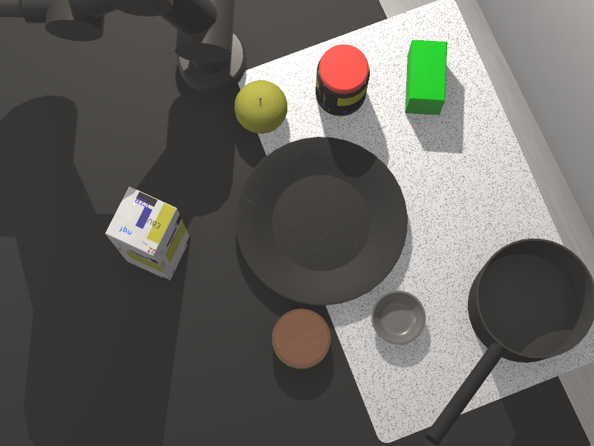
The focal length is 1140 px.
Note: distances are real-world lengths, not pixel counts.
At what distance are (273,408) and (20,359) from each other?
379mm

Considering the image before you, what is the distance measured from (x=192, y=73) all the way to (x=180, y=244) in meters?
0.268

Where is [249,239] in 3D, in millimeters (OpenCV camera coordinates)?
(-71, 25, 1701)

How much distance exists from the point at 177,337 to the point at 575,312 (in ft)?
1.935

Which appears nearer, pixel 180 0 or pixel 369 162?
pixel 180 0

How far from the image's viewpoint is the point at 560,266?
5.568 ft

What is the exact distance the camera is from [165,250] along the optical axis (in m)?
1.566

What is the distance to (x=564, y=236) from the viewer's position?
2.356 m

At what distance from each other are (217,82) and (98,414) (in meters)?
0.524

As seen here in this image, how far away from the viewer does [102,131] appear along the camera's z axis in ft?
5.756

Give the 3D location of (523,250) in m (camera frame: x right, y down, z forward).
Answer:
(0.334, 0.041, 1.693)

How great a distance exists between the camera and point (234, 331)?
1.692m

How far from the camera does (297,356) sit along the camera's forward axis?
164.9 centimetres

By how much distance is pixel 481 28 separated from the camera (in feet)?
8.037

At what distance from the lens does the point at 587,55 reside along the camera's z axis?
200.1 cm
